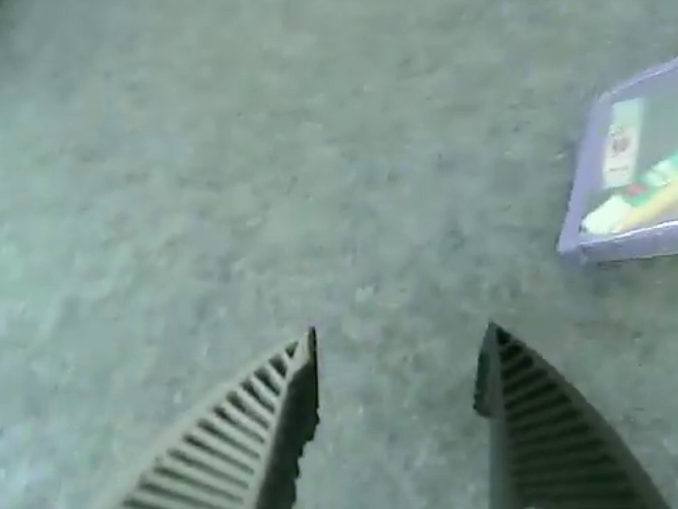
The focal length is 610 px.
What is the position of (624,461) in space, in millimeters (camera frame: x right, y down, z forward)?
(42, 31, 90)

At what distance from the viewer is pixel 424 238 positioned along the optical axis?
31.8 cm

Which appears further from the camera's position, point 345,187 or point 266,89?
point 266,89

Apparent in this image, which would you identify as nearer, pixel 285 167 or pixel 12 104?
pixel 285 167

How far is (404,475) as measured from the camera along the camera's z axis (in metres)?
0.27

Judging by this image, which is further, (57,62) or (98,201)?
(57,62)

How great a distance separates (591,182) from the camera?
31.2 cm

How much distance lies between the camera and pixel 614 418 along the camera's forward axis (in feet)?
0.89

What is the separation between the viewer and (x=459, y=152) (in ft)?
1.12

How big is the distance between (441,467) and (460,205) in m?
0.13

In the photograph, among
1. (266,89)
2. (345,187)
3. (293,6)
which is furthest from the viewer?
(293,6)

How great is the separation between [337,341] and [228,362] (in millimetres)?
52

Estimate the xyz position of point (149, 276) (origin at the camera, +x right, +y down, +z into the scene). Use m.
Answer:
(-0.097, 0.011, 0.321)

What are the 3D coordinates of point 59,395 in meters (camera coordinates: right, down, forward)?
(-0.130, 0.066, 0.295)

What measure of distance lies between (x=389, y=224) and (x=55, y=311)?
0.17 meters

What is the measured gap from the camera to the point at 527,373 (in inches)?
4.52

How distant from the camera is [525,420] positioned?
0.10m

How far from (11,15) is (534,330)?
0.40 meters

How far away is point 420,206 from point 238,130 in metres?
0.12

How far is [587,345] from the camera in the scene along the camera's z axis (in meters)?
0.28

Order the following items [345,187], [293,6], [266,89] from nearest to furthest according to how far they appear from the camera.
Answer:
[345,187]
[266,89]
[293,6]

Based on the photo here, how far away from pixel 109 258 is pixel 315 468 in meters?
0.15

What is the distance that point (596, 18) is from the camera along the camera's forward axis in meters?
0.38
